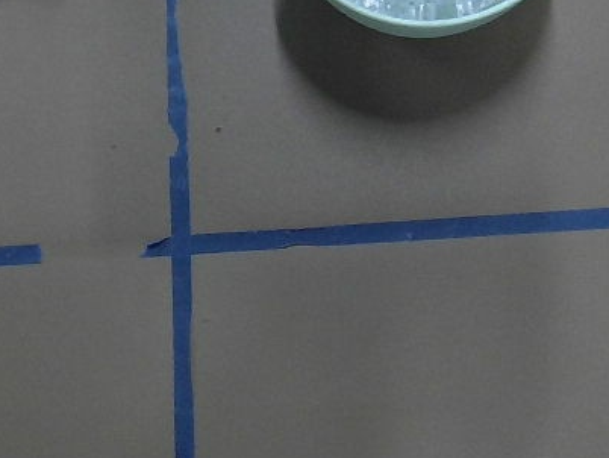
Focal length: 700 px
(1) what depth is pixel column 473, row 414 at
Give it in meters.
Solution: approx. 0.33 meters
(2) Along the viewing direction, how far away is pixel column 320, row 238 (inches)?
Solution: approx. 13 inches
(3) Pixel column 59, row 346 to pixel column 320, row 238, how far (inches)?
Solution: approx. 5 inches
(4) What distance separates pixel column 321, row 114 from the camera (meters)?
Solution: approx. 0.35 meters
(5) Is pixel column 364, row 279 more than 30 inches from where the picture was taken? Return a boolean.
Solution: false
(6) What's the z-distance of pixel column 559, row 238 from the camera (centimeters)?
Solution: approx. 33 centimeters
